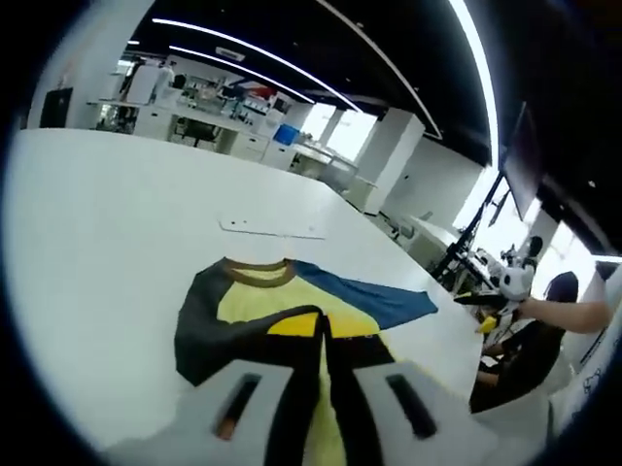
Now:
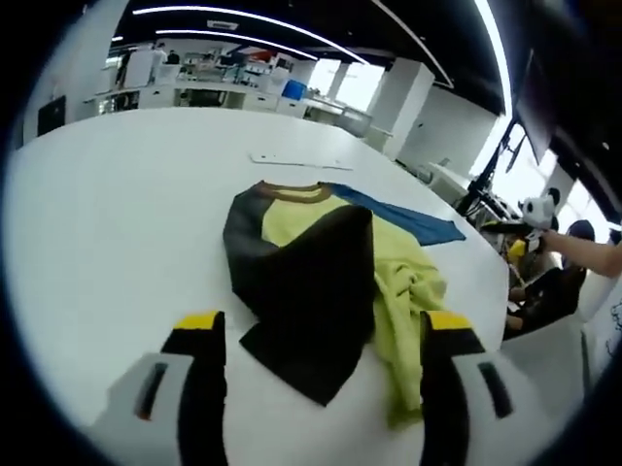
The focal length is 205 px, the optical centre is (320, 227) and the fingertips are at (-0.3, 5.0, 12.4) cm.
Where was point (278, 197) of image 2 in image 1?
[238, 279]
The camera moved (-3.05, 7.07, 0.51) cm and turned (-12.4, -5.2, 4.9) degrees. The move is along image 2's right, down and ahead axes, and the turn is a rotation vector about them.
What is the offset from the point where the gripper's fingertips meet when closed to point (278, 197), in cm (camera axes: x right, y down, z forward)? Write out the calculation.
In image 1: (238, 279)
Lens distortion: too large to triangulate
Depth ≈ 31.5 cm
Right of the camera = (x - centre x) × depth / focal length = (278 - 320) × 31.5 / 205 = -6.5 cm
Down from the camera = (y - centre y) × depth / focal length = (197 - 227) × 31.5 / 205 = -4.6 cm
From the fingertips = (right, down, depth) - fingertips = (-6.5, -4.6, 31.5) - (-0.3, 5.0, 12.4) = (-6.2, -9.6, 19.1) cm
Between the fingers? no
